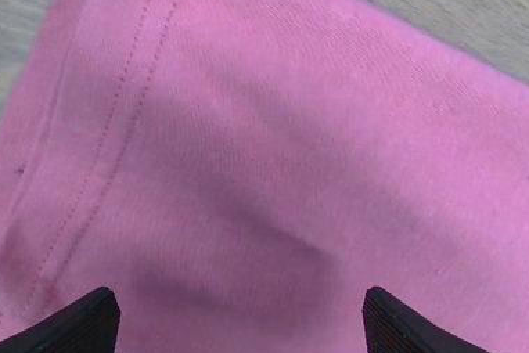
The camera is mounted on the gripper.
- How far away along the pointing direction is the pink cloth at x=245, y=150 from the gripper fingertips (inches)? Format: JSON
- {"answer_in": 1.5}
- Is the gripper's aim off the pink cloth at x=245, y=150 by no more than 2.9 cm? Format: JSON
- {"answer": true}
